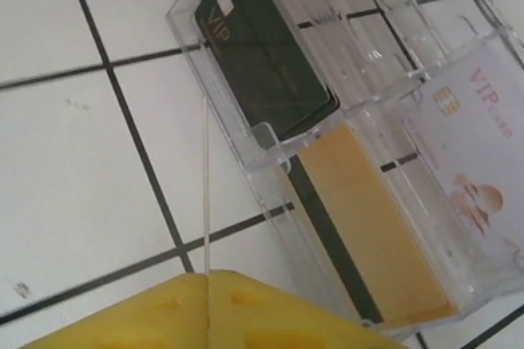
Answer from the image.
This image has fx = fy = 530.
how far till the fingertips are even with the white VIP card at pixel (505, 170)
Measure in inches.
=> About 4.7 in along the axis.
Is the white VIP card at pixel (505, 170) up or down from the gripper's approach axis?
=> In the gripper's frame, pointing straight at the white VIP card at pixel (505, 170) requires the gripper to move down.
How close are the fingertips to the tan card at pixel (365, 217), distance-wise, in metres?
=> The tan card at pixel (365, 217) is 0.158 m away.
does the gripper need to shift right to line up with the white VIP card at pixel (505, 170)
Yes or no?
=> yes
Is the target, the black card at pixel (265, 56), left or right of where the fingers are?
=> Looks like right.
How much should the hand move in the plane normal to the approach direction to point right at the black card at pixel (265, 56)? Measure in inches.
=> To line the gripper up with the black card at pixel (265, 56) in its own frame, it should move 1.2 in right and 0.9 in down.
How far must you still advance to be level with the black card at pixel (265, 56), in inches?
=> 7.1 in forward.
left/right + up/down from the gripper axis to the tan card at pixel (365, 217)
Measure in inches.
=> In gripper coordinates, pointing the fingers straight at the tan card at pixel (365, 217) calls for a shift of 2.8 in right and 2.9 in down.
